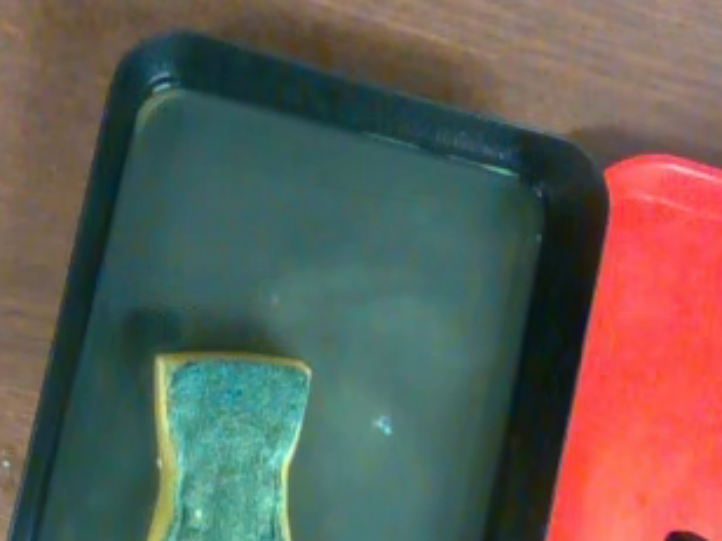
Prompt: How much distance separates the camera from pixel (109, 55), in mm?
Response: 294 mm

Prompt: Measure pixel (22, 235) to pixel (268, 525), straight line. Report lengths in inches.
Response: 5.6 in

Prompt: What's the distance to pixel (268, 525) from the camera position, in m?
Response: 0.266 m

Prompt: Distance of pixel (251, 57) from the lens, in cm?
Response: 27.0 cm

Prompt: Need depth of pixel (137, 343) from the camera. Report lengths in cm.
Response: 28.2 cm

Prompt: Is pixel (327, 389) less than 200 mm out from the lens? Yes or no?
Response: no

